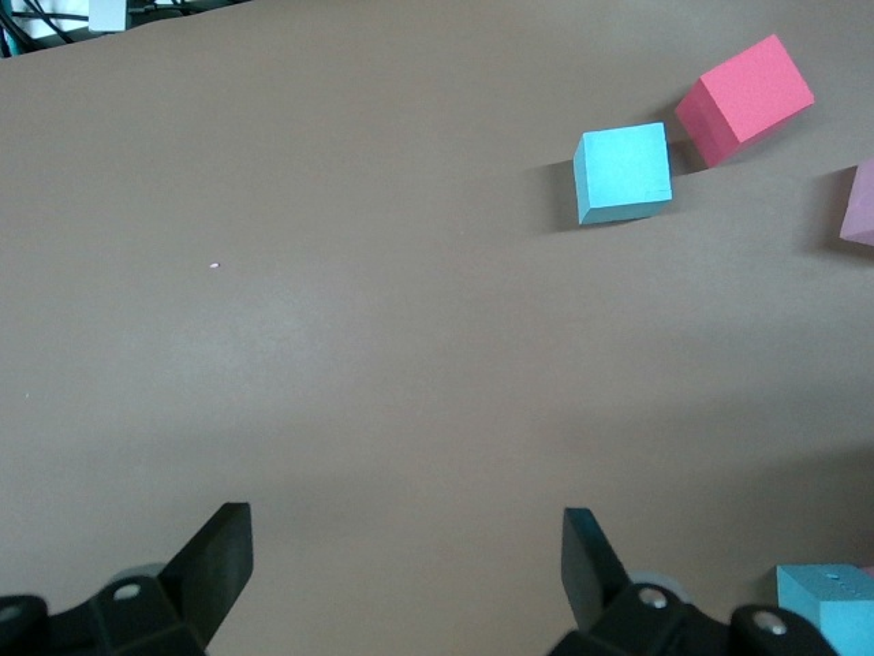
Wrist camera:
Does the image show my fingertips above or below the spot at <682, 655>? above
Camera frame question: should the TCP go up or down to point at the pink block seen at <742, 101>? up
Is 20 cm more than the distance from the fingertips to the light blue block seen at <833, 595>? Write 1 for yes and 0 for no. 0
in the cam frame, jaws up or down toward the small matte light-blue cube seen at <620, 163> up
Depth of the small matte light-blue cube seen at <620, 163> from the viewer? 40.1 cm
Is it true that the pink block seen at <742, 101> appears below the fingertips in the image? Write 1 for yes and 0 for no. 0
